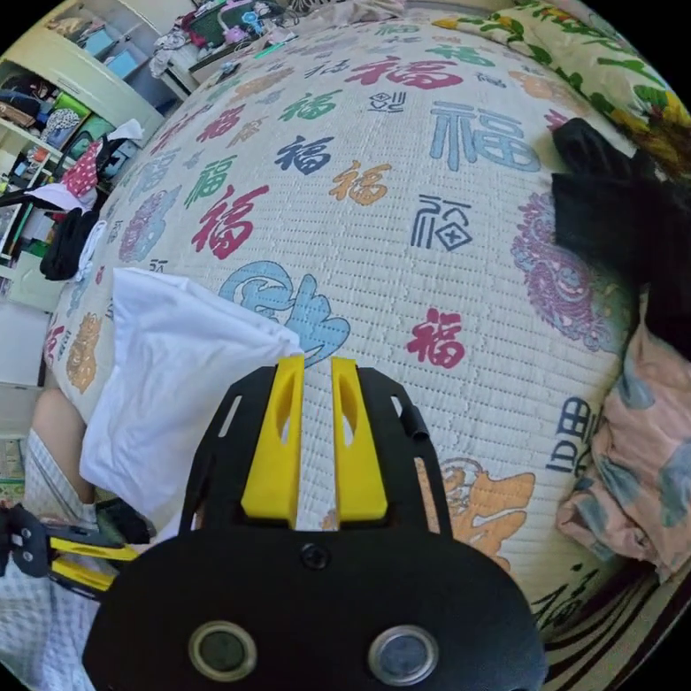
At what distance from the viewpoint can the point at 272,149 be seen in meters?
0.300

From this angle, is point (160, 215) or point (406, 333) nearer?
point (406, 333)

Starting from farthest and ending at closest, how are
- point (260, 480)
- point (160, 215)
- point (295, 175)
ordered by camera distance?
point (160, 215) > point (295, 175) > point (260, 480)

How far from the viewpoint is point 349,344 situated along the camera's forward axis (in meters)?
0.219

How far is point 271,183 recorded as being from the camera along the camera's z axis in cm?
28.2

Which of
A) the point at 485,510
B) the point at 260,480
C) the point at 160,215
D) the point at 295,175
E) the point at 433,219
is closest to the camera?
the point at 260,480

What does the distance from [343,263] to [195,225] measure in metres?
0.252

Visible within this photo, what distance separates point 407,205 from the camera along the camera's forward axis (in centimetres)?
23.2

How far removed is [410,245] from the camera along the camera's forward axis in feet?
0.736

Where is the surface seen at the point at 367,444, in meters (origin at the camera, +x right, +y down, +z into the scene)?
(0.007, 0.031, 0.074)

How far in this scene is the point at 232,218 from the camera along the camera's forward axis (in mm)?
286

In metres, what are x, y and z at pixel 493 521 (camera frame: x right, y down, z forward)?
(0.135, 0.148, 0.162)

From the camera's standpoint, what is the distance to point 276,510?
0.053m

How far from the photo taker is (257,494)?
2.23 inches

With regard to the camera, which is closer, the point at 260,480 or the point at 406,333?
the point at 260,480

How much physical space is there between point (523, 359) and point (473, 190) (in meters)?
0.178

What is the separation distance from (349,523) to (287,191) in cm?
33.1

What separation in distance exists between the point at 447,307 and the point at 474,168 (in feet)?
0.588

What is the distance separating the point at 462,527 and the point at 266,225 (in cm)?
37.1

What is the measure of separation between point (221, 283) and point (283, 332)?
11.3 centimetres

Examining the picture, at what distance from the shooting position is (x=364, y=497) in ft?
0.193

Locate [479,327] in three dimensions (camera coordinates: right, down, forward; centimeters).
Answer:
(11.4, -1.7, 19.6)

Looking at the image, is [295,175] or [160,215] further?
[160,215]
